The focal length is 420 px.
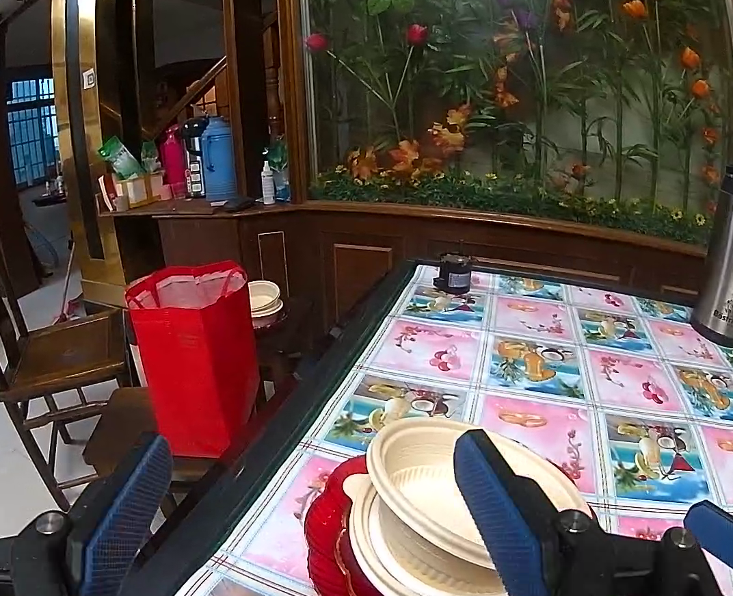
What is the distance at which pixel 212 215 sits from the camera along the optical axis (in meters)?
1.507

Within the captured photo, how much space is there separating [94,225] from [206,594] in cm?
219.5

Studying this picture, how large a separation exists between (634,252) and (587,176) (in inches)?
12.27

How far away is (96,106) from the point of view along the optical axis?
1.581 meters

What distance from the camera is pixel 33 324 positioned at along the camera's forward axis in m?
2.306

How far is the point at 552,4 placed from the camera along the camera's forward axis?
1086 millimetres

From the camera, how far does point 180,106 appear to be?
1.807m

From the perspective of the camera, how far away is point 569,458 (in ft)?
1.167

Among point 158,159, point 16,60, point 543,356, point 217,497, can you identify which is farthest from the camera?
point 16,60

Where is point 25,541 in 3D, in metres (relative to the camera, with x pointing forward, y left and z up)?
(0.050, 0.064, -0.046)

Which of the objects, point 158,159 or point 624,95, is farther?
point 158,159

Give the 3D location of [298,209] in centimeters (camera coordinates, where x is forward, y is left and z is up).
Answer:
(156.4, 25.3, 33.7)

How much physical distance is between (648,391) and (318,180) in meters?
1.407

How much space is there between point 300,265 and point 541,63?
1.212 metres

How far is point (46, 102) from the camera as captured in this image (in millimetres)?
3423

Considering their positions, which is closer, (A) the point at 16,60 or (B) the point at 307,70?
(B) the point at 307,70

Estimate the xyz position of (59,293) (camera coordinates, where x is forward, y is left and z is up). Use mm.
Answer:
(2753, 2455, 66)

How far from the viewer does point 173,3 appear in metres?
3.291

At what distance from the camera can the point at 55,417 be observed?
2.970 ft

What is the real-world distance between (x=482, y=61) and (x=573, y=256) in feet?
2.410

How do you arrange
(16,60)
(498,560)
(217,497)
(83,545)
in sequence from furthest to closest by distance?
(16,60)
(217,497)
(498,560)
(83,545)

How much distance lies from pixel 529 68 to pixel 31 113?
4869mm

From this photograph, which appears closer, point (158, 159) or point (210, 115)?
point (210, 115)
